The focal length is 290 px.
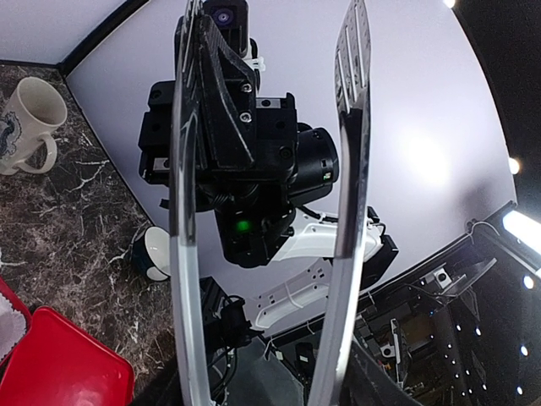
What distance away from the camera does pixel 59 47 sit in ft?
1.754

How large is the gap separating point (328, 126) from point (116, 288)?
56.9cm

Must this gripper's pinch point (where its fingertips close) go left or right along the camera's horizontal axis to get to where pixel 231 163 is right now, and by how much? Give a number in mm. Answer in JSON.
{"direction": "left", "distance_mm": 20}

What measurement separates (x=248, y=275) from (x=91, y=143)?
1.757 ft

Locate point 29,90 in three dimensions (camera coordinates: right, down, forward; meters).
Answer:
(-0.338, -0.164, 0.301)

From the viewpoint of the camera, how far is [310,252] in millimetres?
355

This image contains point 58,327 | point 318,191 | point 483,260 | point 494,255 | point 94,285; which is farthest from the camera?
point 483,260

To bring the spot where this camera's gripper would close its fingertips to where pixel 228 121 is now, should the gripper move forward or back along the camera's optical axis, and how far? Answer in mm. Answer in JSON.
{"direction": "forward", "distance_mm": 41}

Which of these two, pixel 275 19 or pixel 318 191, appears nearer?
pixel 318 191

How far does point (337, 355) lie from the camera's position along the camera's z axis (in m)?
0.063

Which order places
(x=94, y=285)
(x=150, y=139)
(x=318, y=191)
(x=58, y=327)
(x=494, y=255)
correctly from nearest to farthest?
(x=150, y=139) → (x=318, y=191) → (x=58, y=327) → (x=94, y=285) → (x=494, y=255)

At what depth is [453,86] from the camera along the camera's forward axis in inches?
23.23

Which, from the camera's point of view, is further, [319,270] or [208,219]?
[208,219]

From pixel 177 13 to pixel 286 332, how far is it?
94.2 centimetres

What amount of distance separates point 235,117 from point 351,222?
0.088 m

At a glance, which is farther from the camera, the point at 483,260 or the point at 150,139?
the point at 483,260

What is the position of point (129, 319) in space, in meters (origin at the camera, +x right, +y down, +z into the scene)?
(-0.235, 0.202, 0.447)

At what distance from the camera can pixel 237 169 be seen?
0.526 feet

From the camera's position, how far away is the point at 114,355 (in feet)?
1.201

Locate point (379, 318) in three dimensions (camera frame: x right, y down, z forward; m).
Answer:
(0.346, 0.339, 0.771)

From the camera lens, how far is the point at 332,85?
2.058 feet

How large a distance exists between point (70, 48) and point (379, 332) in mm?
1200

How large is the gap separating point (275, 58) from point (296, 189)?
480 mm

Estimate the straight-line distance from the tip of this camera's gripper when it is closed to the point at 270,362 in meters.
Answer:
0.828

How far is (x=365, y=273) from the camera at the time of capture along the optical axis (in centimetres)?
42.8

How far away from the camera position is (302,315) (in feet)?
2.674

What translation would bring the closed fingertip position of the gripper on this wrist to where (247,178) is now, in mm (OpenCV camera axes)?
(-12, -70, 80)
